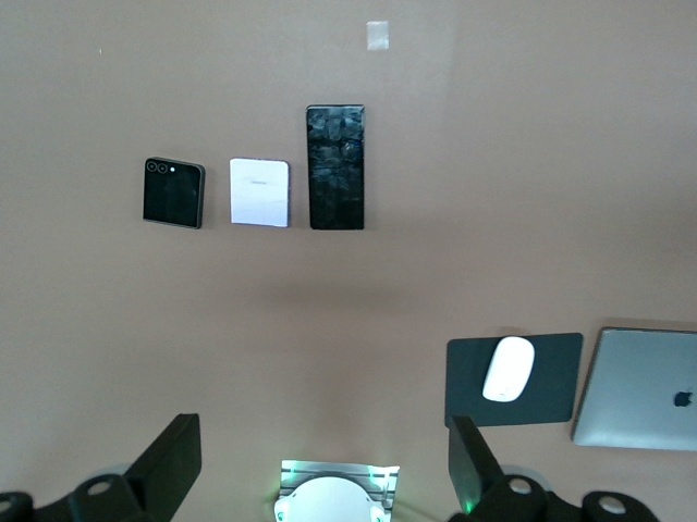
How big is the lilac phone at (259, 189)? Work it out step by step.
Physical span ≈ 8.6 cm
Edge pixels: (259, 159), (259, 225)
Span in pixels = 225 - 159 = 66 px
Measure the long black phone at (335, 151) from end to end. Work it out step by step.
Physical span ≈ 15.7 cm
Edge pixels: (335, 104), (335, 230)
Span in pixels = 230 - 104 = 126 px
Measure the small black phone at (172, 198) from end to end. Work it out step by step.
Physical span ≈ 8.3 cm
Edge pixels: (171, 225), (175, 161)
Span in pixels = √((175 - 171)² + (225 - 161)²) = 64 px
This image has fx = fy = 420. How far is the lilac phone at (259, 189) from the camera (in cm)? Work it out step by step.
Distance from the camera = focal length × physical span / span in pixels = 420 × 8.6 / 66 = 54.7 cm
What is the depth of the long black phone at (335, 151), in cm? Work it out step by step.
Distance from the camera = focal length × physical span / span in pixels = 420 × 15.7 / 126 = 52.3 cm
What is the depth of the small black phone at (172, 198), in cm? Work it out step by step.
Distance from the camera = focal length × physical span / span in pixels = 420 × 8.3 / 64 = 54.5 cm
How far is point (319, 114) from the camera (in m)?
0.518
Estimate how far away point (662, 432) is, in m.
0.676
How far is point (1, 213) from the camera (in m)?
0.559
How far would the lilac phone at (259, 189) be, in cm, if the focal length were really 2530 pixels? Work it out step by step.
Distance from the camera = focal length × physical span / span in pixels = 2530 × 8.6 / 66 = 329.7 cm
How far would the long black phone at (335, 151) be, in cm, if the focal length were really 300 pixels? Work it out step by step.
Distance from the camera = focal length × physical span / span in pixels = 300 × 15.7 / 126 = 37.4 cm
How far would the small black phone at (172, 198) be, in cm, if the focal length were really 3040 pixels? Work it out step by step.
Distance from the camera = focal length × physical span / span in pixels = 3040 × 8.3 / 64 = 394.3 cm
